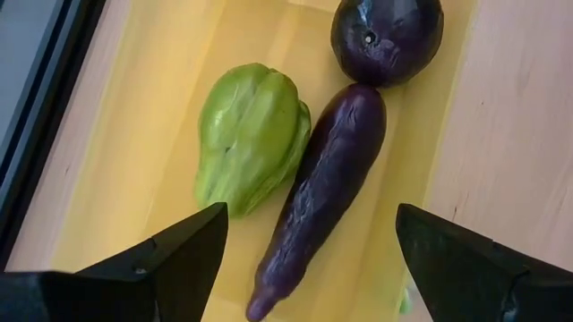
Cropping slivers off the image's lower edge, which object is lost sooner, the ribbed green pepper located at (x=252, y=134) or the long purple eggplant located at (x=327, y=191)?

the long purple eggplant

If I put my fingers on the right side of the ribbed green pepper located at (x=252, y=134), from the camera's view, are they between the ribbed green pepper located at (x=252, y=134) and the round dark purple eggplant located at (x=387, y=38)?

yes

In a copy of this image mirrored left-to-right, is the round dark purple eggplant located at (x=387, y=38) to the right or left of the ribbed green pepper located at (x=252, y=134)?

left

Reading the picture as a north-up map, is the long purple eggplant located at (x=327, y=191) further north than the ribbed green pepper located at (x=252, y=134)?

no

